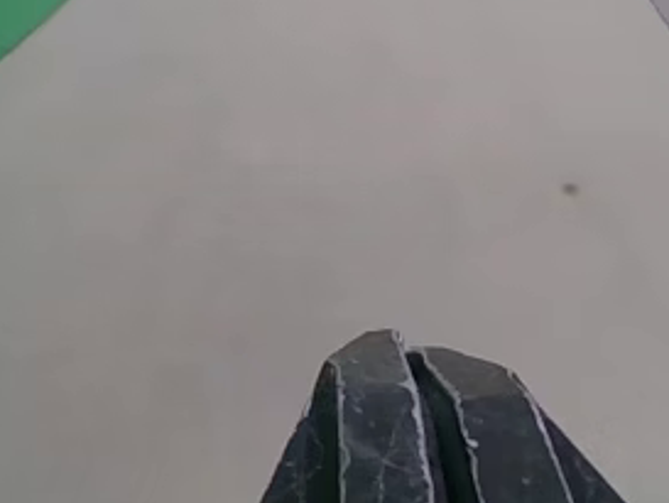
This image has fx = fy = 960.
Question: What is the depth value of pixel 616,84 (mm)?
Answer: The depth is 236 millimeters.

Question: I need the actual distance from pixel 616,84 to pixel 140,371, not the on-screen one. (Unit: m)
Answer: Straight line: 0.140 meters.

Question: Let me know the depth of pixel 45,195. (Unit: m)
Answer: Depth: 0.173 meters.

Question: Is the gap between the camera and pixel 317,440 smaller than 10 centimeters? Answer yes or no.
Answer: Yes.

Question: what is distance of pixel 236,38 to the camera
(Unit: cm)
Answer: I'd estimate 20.4 centimeters.

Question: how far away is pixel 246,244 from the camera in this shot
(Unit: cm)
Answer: 18.2 centimeters, roughly.

